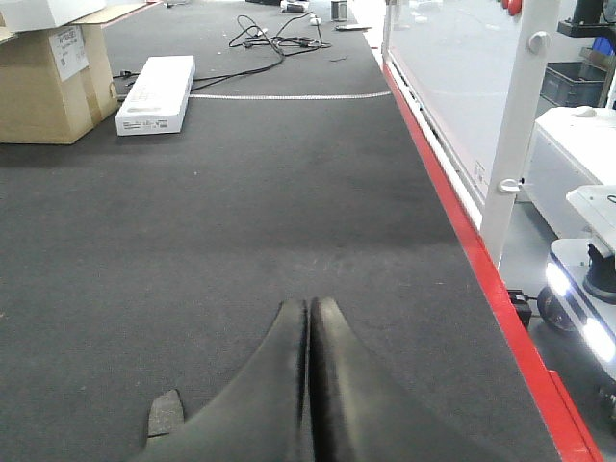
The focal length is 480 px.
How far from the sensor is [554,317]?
152.8cm

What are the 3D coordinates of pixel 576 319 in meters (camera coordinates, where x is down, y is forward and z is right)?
(0.289, 1.345, 0.754)

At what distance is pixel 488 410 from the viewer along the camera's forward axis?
1.521 feet

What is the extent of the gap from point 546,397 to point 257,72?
1304 mm

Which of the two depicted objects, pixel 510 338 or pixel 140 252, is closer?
pixel 510 338

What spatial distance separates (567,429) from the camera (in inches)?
17.67

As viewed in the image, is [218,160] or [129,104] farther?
[129,104]

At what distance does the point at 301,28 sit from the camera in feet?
7.074

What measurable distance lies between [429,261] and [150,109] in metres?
0.748

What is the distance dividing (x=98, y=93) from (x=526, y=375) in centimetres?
106.5

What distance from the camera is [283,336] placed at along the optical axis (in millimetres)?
100

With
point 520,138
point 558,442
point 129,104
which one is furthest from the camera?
point 129,104

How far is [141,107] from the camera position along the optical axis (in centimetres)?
111.1

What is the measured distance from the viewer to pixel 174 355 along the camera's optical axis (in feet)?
1.732

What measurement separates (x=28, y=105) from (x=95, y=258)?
50.0cm

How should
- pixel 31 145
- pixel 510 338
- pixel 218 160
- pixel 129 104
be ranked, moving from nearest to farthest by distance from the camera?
pixel 510 338, pixel 218 160, pixel 31 145, pixel 129 104

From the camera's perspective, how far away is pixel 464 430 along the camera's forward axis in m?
0.444

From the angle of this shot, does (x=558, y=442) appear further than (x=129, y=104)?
No

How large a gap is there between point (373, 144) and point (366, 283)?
1.529 feet

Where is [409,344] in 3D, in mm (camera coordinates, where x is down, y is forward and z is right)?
(145, 539, 116)

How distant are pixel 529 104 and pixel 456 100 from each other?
0.313 meters

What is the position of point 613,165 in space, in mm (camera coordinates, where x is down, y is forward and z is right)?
(-183, 1720, 1099)

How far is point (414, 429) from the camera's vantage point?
0.225 ft
